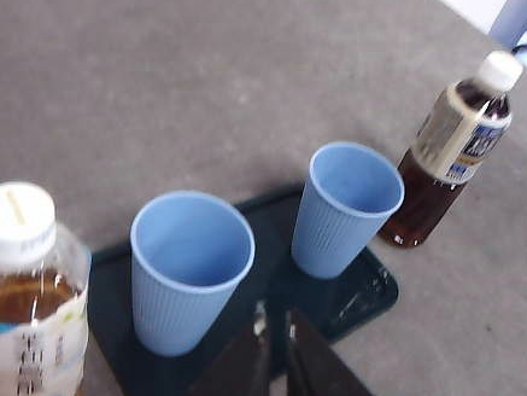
If a point cloud filter discards everything nearer than a cutoff distance, which of the bottle near <469, 117> or the white cap near <13, 215> could survive while the other is cut?

the bottle

Would pulling the bottle near <469, 117> to the left bring it closer to the centre of the photo?

yes

Would denying that the white cap near <13, 215> is to the right of the label near <456, 139> be a mistake?

no

Suppose this picture is shown in a mirrored, selfie-style preview. Does the white cap near <13, 215> appear on the right or left side of the label near <456, 139>?

right

